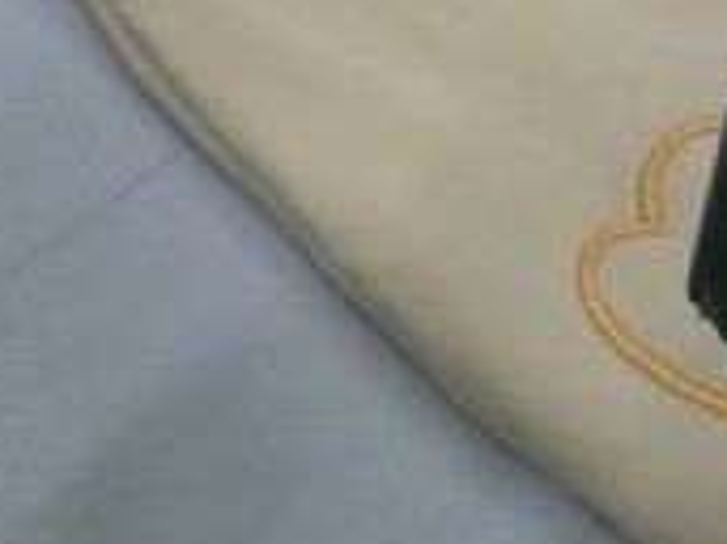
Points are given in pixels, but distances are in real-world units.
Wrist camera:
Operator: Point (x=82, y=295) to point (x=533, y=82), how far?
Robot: Roughly 3.4in.
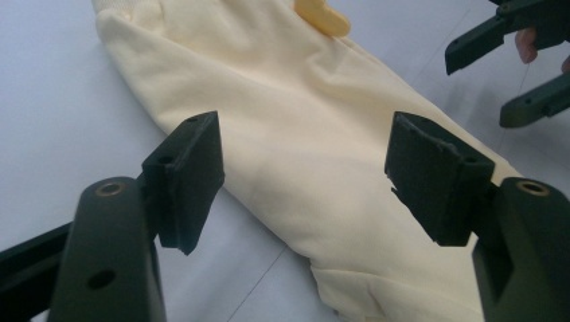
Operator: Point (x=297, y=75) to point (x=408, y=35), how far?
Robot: Roughly 7.1in.
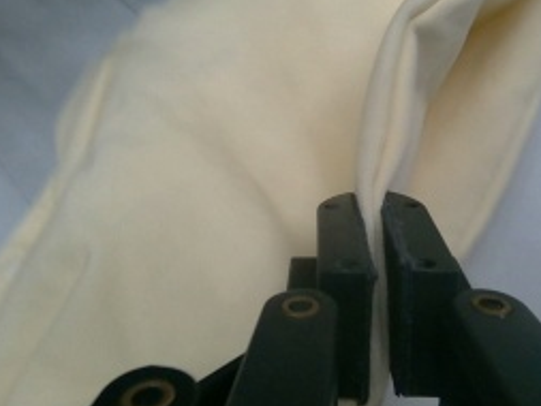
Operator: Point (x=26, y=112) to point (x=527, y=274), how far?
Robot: Roughly 8.7in.
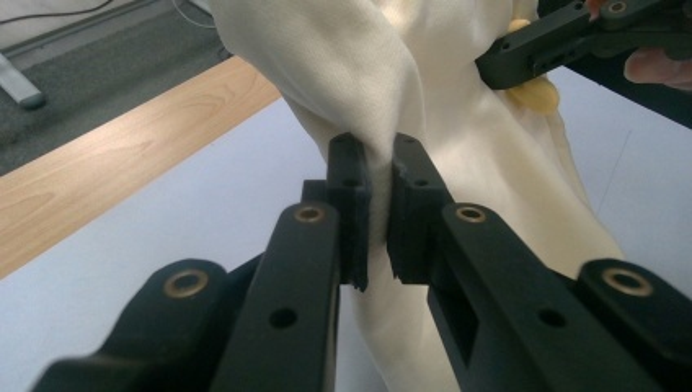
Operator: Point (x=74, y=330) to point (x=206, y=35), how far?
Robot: Roughly 56.7in.
